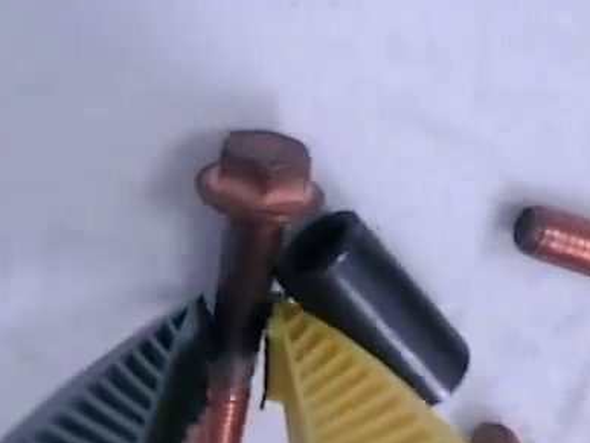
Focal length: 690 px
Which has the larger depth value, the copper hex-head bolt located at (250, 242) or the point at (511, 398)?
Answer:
The point at (511, 398).
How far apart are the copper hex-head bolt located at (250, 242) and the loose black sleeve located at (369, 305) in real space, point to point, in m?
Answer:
0.024 m.
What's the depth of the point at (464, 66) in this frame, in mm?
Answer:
125 mm.
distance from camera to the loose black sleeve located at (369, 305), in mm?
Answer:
119 mm.
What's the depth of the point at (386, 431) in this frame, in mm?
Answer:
95 mm.
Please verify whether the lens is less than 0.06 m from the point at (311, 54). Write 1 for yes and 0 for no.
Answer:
0
